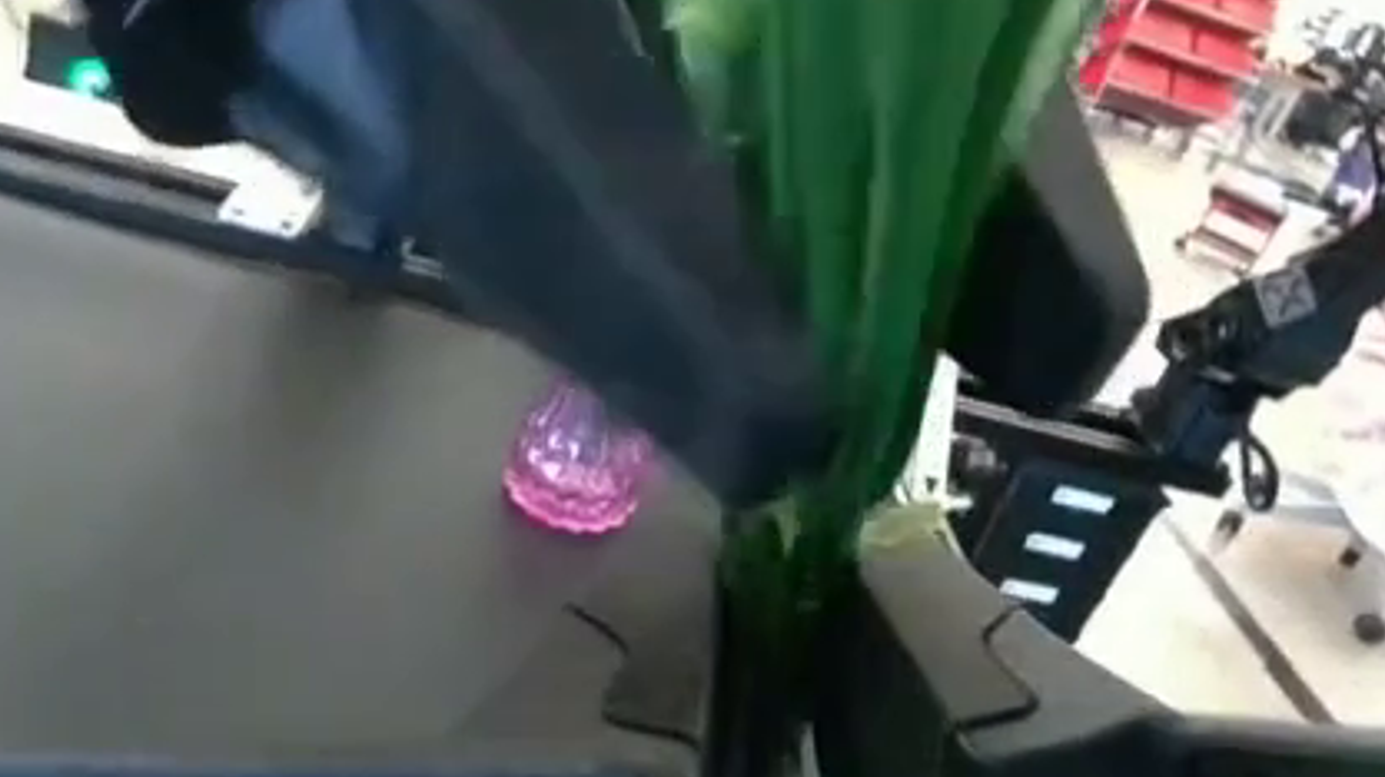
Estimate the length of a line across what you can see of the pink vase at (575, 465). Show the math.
Physical size ≈ 6.8 cm
Opposite edges: (519, 435), (639, 500)
Size in pixels = √((639 - 519)² + (500 - 435)²) = 136 px
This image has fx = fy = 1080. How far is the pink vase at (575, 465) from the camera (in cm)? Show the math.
Depth = focal length × physical size / size in pixels = 1080 × 6.8 / 136 = 54.0 cm
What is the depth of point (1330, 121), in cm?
430.2
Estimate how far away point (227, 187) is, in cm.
71.1
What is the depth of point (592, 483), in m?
0.525
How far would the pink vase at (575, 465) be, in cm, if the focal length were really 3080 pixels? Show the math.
Depth = focal length × physical size / size in pixels = 3080 × 6.8 / 136 = 154.0 cm
